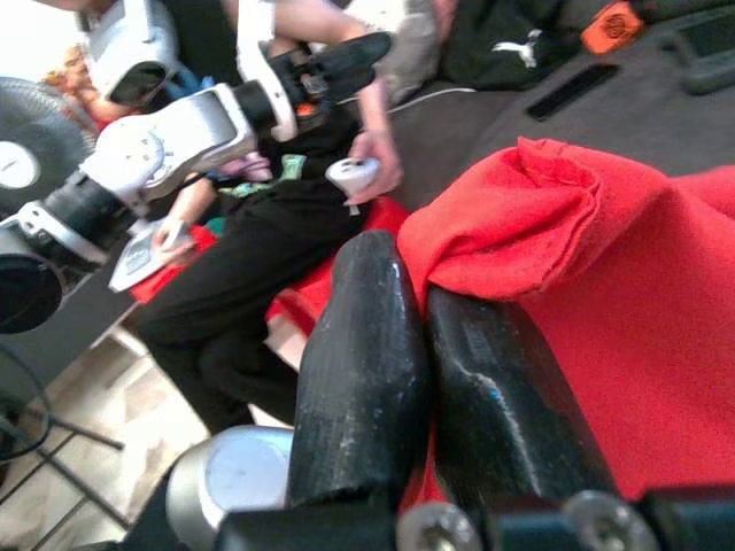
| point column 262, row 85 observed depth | 354 mm |
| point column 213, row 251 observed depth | 870 mm |
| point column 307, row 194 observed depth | 866 mm |
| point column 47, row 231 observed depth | 313 mm |
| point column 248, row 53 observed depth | 352 mm |
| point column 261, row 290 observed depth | 873 mm |
